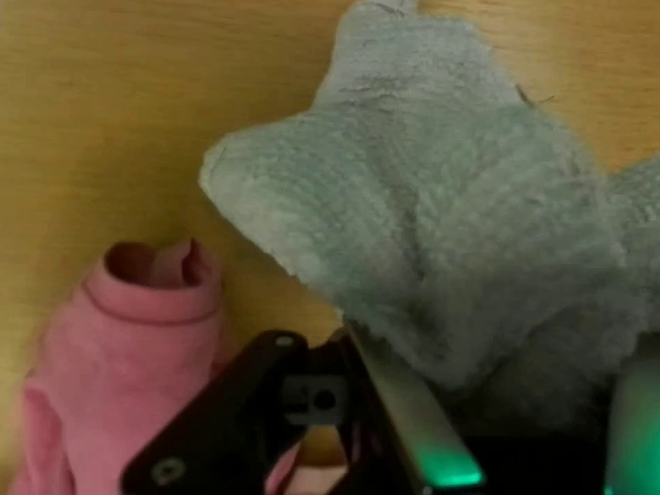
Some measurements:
[INFO] distance point column 49, row 259 to the table at column 34, row 137: 2.0 in
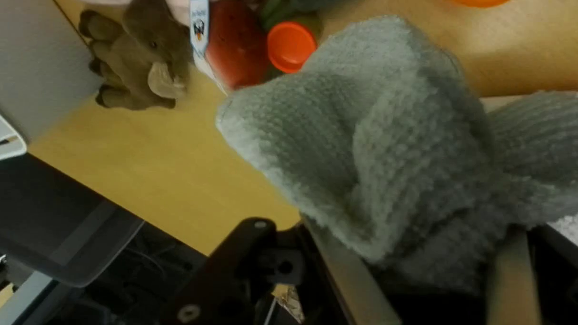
[INFO] distance point column 194, row 192 to point column 133, row 34: 14.1 in
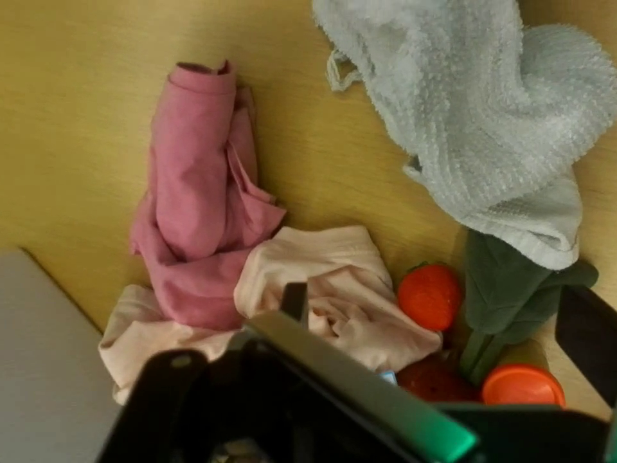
[INFO] distance the orange lid at column 523, row 386 to the red strawberry-like toy at column 429, row 298: 3.1 in
